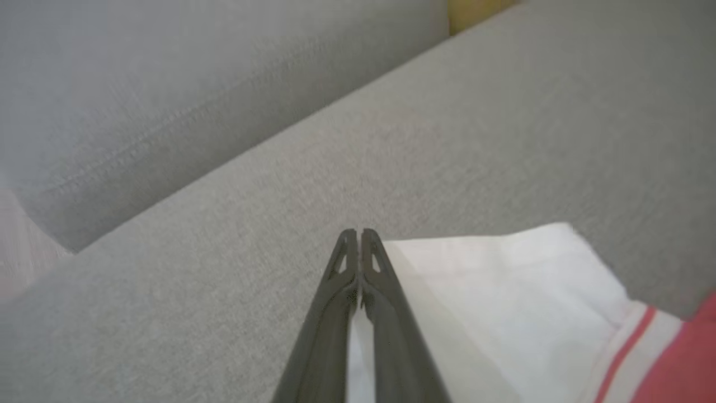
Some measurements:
Where along the depth axis is the spot at pixel (523, 312), counting from the camera, in centimetres? No need to be exact.
=> 12 centimeters
I want to know how far the spot at pixel (185, 364) is from the camera. [centimetres] No need to be exact.
=> 13 centimeters
Length of the straight line joining the spot at pixel (525, 141) and the spot at pixel (98, 96), in centimetres? No need to be exact.
=> 36 centimeters
What distance is there between the spot at pixel (523, 312) and the spot at pixel (102, 109), in centimetres? No need to be exact.
=> 36 centimeters
The spot at pixel (643, 211) is how far from the spot at pixel (528, 240), in centimetres? No need to be exact.
=> 7 centimeters
Quick one: depth of the spot at pixel (643, 211), in centimetres? No need to be exact.
=> 14 centimeters
